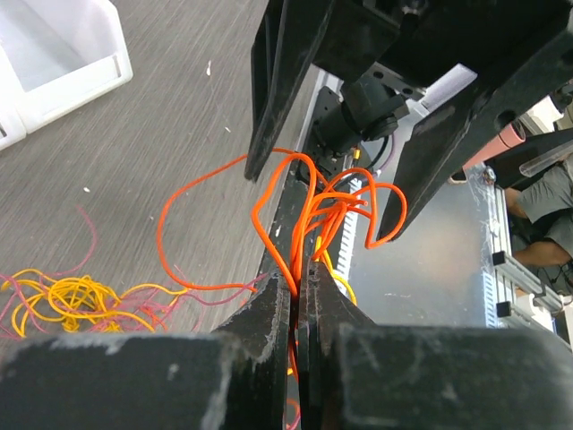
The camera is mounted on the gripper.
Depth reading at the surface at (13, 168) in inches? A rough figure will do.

13 inches.

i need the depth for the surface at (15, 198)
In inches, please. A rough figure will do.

13 inches.

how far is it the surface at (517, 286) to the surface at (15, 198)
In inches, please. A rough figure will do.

35 inches.

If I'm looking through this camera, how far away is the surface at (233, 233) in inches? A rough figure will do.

17 inches.

